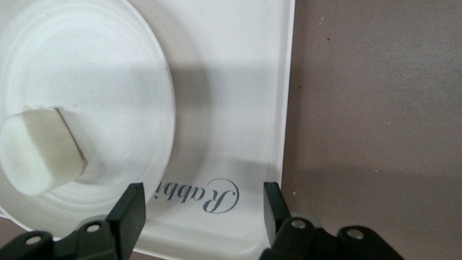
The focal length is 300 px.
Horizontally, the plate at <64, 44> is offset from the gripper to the left.
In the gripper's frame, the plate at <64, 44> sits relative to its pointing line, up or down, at 86 mm up.
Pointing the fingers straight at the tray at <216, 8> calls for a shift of 7 mm to the right and 110 mm up.
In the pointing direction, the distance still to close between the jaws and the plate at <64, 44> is 93 mm.
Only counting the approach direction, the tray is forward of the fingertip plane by 57 mm.
